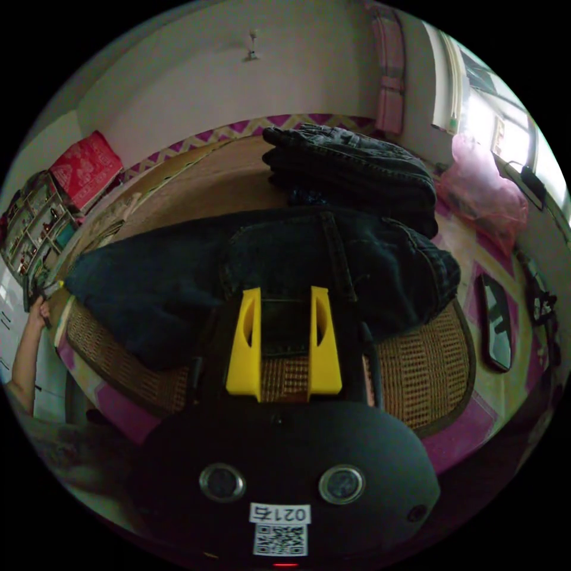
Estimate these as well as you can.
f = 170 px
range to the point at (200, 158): 37.1 inches
